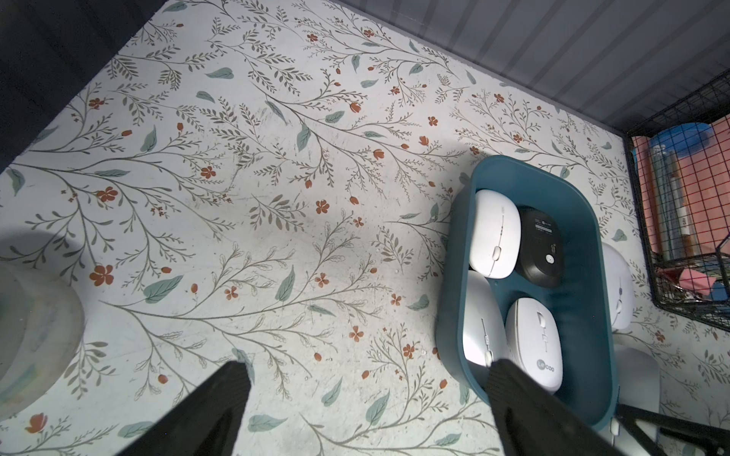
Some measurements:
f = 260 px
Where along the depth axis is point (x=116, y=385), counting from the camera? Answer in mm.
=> 207 mm
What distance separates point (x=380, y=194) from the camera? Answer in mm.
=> 318 mm
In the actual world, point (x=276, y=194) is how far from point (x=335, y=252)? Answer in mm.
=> 91 mm
